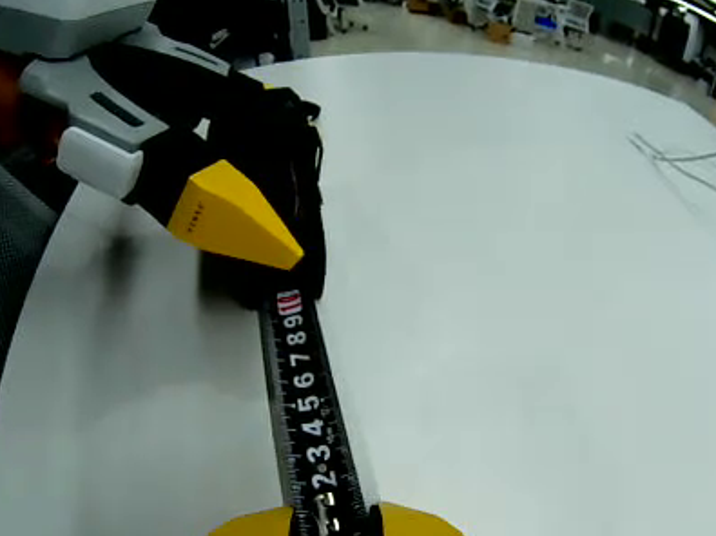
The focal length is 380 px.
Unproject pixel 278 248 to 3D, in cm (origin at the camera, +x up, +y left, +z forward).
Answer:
(0.7, 3.0, 14.3)

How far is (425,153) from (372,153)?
3.9cm

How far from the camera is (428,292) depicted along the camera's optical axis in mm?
179

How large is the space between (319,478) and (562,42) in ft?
15.723

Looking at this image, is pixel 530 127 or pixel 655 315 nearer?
pixel 655 315

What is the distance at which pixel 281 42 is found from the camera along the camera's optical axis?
867mm

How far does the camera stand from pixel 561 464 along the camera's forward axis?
0.119m

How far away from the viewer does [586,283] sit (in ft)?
0.588

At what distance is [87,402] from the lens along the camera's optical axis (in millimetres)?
141

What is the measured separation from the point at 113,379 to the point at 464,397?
0.160 metres

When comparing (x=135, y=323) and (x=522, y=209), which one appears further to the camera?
(x=522, y=209)

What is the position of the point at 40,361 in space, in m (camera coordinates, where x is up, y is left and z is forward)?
(-0.046, 0.178, 0.156)

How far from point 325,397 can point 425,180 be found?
0.548 feet

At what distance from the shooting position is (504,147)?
0.282 metres

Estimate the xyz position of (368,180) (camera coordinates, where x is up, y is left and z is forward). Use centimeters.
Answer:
(5.8, -0.7, 24.9)

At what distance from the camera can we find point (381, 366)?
0.153 m

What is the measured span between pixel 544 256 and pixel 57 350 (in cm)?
27.5

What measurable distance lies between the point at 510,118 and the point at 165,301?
0.326 m

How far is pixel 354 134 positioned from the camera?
29.8 cm

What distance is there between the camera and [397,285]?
0.605 ft

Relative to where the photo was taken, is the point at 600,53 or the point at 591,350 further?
the point at 600,53

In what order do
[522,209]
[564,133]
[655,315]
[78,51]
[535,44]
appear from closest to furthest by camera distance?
[78,51] < [655,315] < [522,209] < [564,133] < [535,44]

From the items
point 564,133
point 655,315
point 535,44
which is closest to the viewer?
point 655,315
